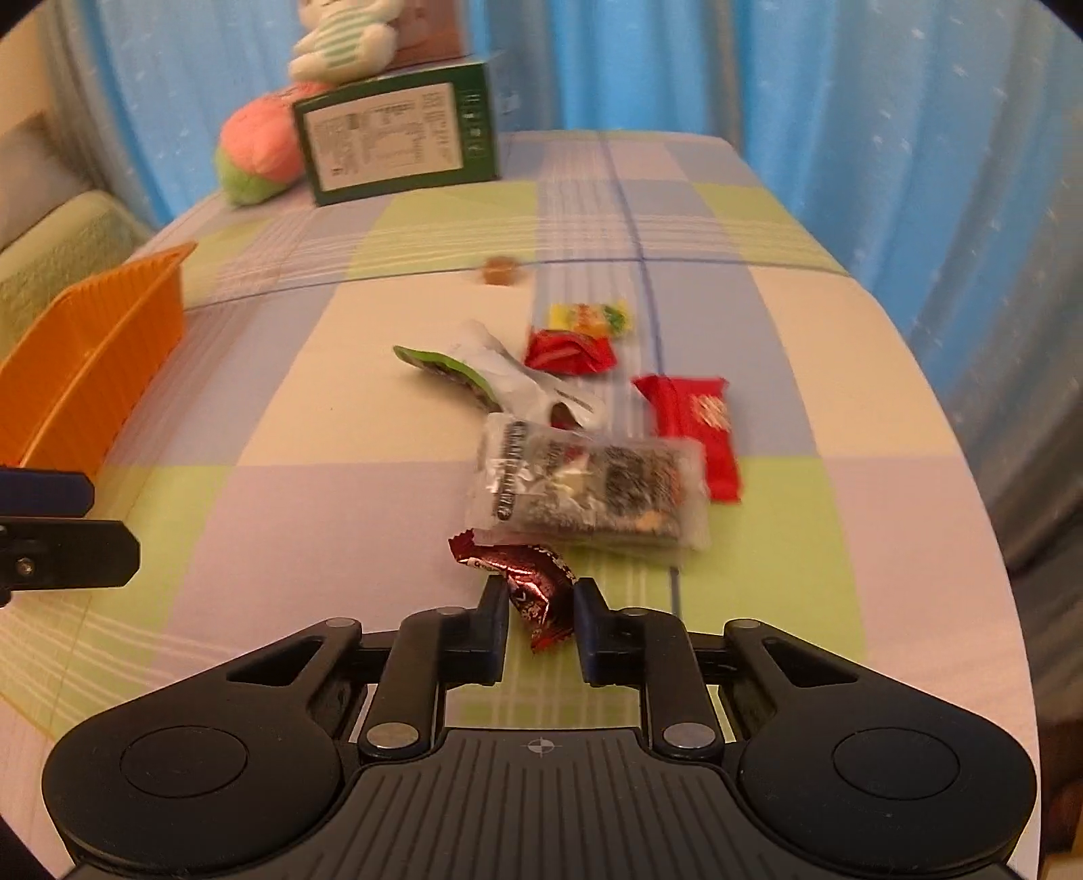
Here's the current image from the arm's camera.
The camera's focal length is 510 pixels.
**Would a camera move just long enough to touch the dark red candy wrapper seen at [539, 579] be too short to touch the red snack packet seen at [566, 353]?
(A) no
(B) yes**
B

**If the camera moved only as far as the dark red candy wrapper seen at [539, 579] is away, would it still fall short of the red snack packet seen at [566, 353]?
(A) yes
(B) no**
A

